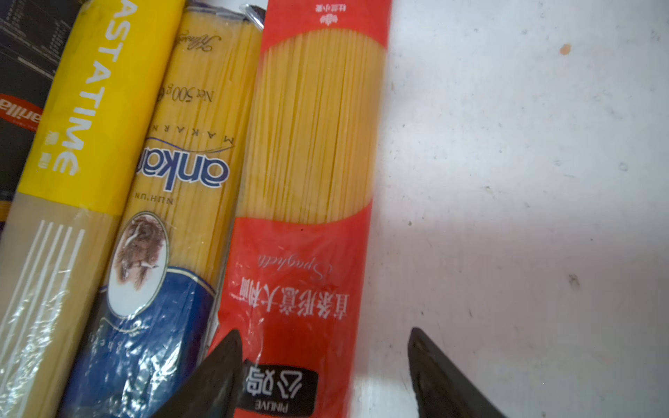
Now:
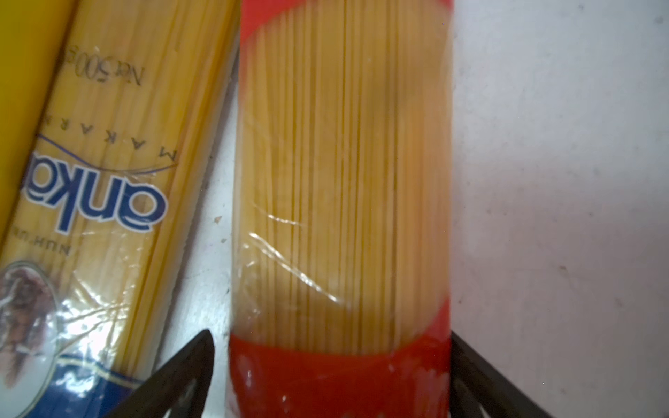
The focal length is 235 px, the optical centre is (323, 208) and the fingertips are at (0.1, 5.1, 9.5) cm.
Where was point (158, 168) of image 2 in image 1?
[223, 148]
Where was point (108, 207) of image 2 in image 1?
[195, 173]
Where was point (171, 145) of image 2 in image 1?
[230, 135]
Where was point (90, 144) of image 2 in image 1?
[183, 138]
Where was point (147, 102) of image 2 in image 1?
[215, 110]
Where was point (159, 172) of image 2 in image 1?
[224, 151]
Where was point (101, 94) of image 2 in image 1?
[188, 109]
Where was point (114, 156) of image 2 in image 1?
[197, 143]
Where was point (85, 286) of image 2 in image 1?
[182, 223]
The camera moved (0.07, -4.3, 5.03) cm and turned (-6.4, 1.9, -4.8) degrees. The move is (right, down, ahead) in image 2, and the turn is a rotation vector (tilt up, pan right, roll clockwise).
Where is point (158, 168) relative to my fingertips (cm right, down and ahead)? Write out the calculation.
In image 1: (223, 148)
Lens distortion: small
Corrected for the turn = (223, 148) rotated by (6.4, -1.9, 4.8) degrees = (216, 109)
Disparity in y = 109 - 168 = -59 px
Pixels from centre = 109 - 208 = -99 px
Depth = (focal length * move down - pixels from centre * move ahead) / disparity = (235 * (-4.3) - (-99) * 5.03) / (-59) = (-1010.5 - (-497.97)) / (-59) = -512.53 / (-59) = 8.7 cm
Right of the camera = (x - centre x) * depth / focal length = (158 - 323) * 8.7 / 235 = -6.1 cm
Down from the camera = (y - centre y) * depth / focal length = (168 - 208) * 8.7 / 235 = -1.5 cm
From the fingertips = (right, down, depth) - fingertips = (-6.1, -1.5, 8.7) - (0.1, 5.1, 9.5) = (-6.2, -6.6, -0.8) cm
Between the fingers? no
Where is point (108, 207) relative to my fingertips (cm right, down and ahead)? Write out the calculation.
In image 1: (195, 173)
Lens distortion: small
Corrected for the turn = (195, 173) rotated by (6.4, -1.9, 4.8) degrees = (186, 133)
Disparity in x = 186 - 108 = 78 px
Pixels from centre = 186 - 323 = -137 px
Depth = (focal length * move right - pixels from centre * move ahead) / disparity = (235 * 0.07 - (-137) * 5.03) / 78 = (16.45 - (-689.11)) / 78 = 705.56 / 78 = 9.0 cm
Right of the camera = (x - centre x) * depth / focal length = (108 - 323) * 9.0 / 235 = -8.2 cm
Down from the camera = (y - centre y) * depth / focal length = (207 - 208) * 9.0 / 235 = 0.0 cm
From the fingertips = (right, down, depth) - fingertips = (-8.2, 0.0, 9.0) - (0.1, 5.1, 9.5) = (-8.3, -5.1, -0.5) cm
Between the fingers? no
